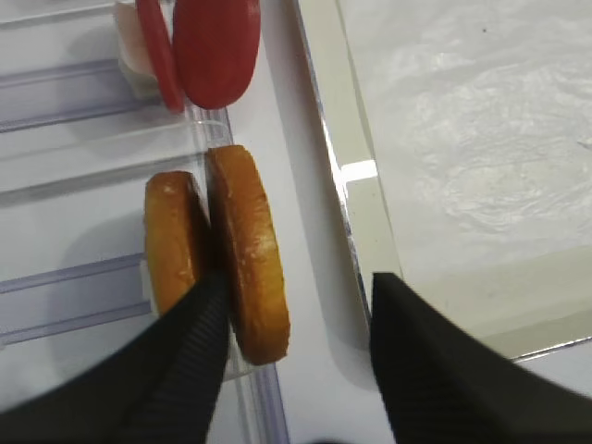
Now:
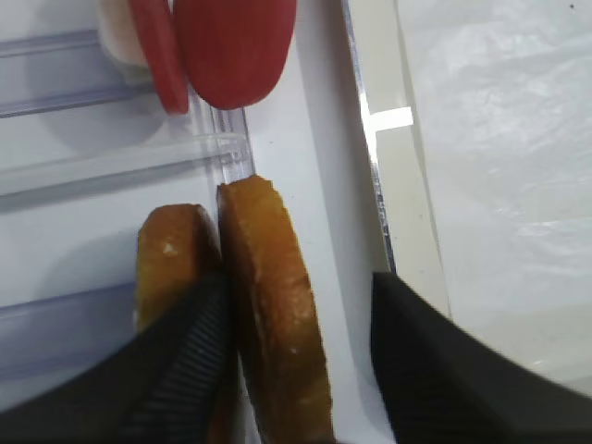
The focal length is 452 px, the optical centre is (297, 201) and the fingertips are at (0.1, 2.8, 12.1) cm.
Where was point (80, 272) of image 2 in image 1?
[94, 247]
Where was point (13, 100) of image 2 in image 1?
[45, 113]
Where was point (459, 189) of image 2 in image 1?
[403, 172]
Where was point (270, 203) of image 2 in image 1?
[241, 153]
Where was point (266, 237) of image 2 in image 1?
[238, 171]
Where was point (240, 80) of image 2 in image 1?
[220, 85]
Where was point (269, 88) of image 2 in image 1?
[243, 89]
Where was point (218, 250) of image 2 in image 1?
[206, 212]
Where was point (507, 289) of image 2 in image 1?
[448, 254]
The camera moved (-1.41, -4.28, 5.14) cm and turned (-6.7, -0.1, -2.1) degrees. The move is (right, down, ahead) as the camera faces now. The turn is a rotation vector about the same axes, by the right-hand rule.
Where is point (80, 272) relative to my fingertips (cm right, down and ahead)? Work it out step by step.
In image 1: (94, 247)
Lens distortion: small
With the camera's turn undone = (94, 247) rotated by (6.7, 0.1, 2.1) degrees = (95, 187)
Disparity in y = 187 - 272 = -85 px
Pixels from centre = 187 - 201 = -14 px
Depth = (focal length * move down - pixels from centre * move ahead) / disparity = (452 * (-4.28) - (-14) * 5.14) / (-85) = (-1934.56 - (-71.96)) / (-85) = -1862.6 / (-85) = 21.9 cm
Right of the camera = (x - centre x) * depth / focal length = (80 - 297) * 21.9 / 452 = -10.5 cm
Down from the camera = (y - centre y) * depth / focal length = (272 - 201) * 21.9 / 452 = 3.4 cm
From the fingertips = (right, down, depth) - fingertips = (-10.5, 3.4, 21.9) - (0.1, 2.8, 12.1) = (-10.6, 0.6, 9.8) cm
Between the fingers? no
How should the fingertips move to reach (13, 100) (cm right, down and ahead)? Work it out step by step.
In image 1: (45, 113)
Lens distortion: small
With the camera's turn undone = (45, 113) rotated by (6.7, 0.1, 2.1) degrees = (43, 47)
Disparity in y = 47 - 100 = -53 px
Pixels from centre = 47 - 201 = -154 px
Depth = (focal length * move down - pixels from centre * move ahead) / disparity = (452 * (-4.28) - (-154) * 5.14) / (-53) = (-1934.56 - (-791.56)) / (-53) = -1143 / (-53) = 21.6 cm
Right of the camera ≈ -13.4 cm
Down from the camera ≈ -4.7 cm
From the fingertips = (right, down, depth) - fingertips = (-13.4, -4.7, 21.6) - (0.1, 2.8, 12.1) = (-13.5, -7.5, 9.5) cm
Between the fingers? no
